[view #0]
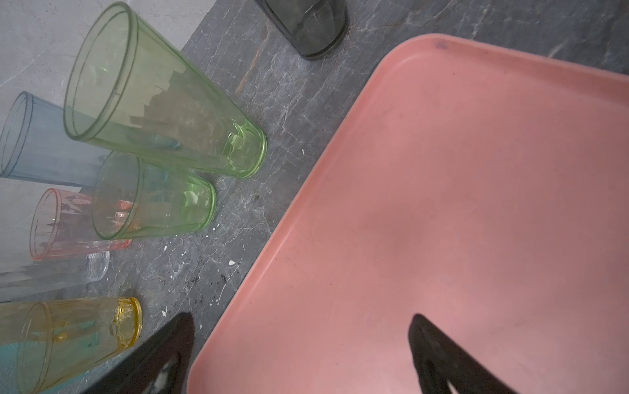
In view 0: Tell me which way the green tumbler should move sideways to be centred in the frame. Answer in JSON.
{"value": "right"}
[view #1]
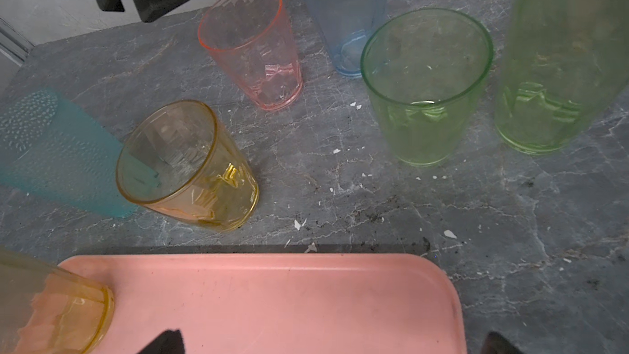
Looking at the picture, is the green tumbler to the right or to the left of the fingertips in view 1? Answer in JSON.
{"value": "right"}
